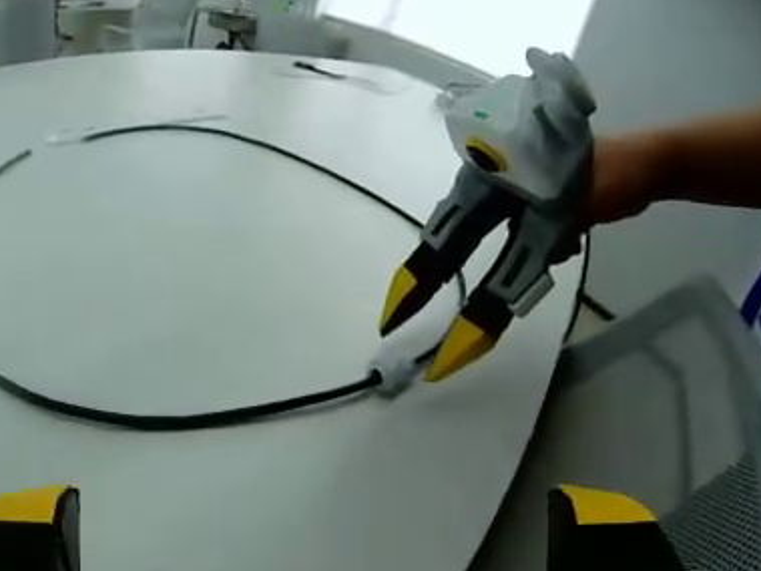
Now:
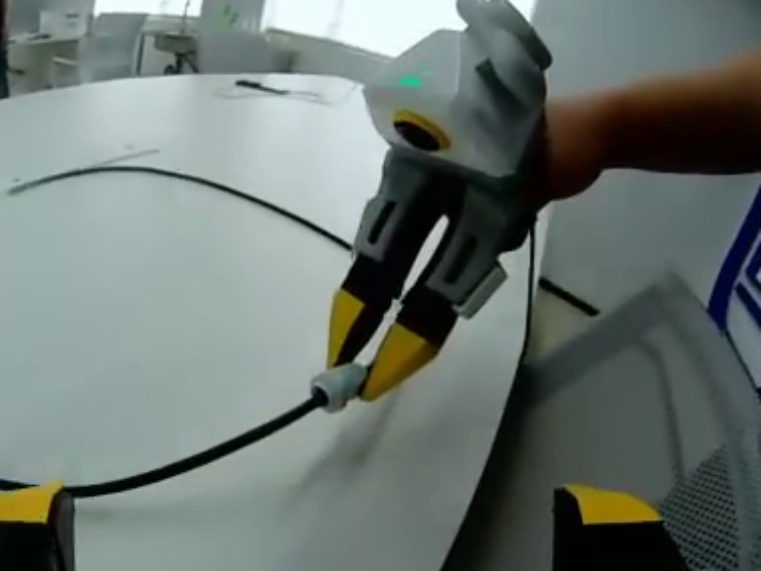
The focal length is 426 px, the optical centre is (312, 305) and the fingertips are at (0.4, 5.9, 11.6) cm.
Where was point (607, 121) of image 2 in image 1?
[658, 156]
